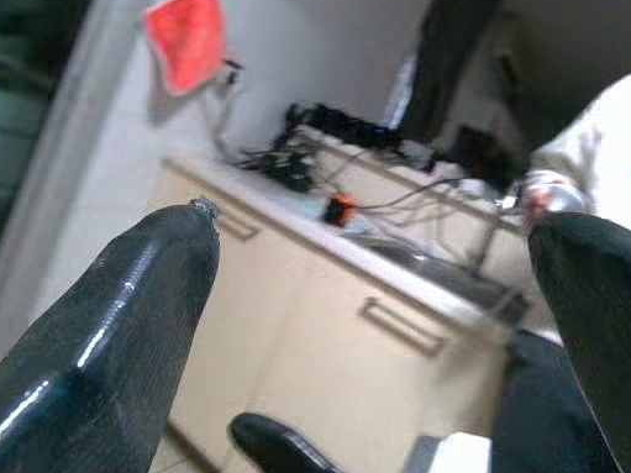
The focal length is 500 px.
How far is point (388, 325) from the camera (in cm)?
104.0
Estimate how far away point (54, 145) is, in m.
1.151
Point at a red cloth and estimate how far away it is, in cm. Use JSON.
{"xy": [185, 31], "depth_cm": 113.2}
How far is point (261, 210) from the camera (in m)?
1.186
